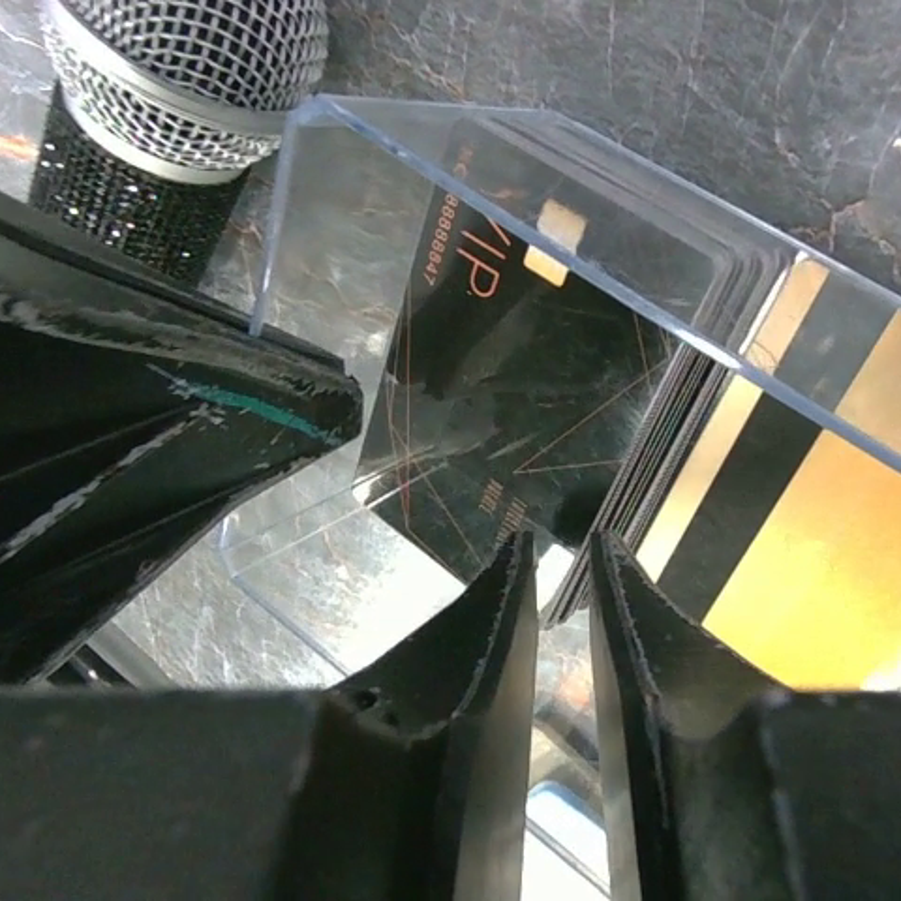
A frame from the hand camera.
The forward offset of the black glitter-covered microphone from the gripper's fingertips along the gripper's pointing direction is 60 mm.
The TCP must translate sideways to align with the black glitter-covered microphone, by 67 mm left.
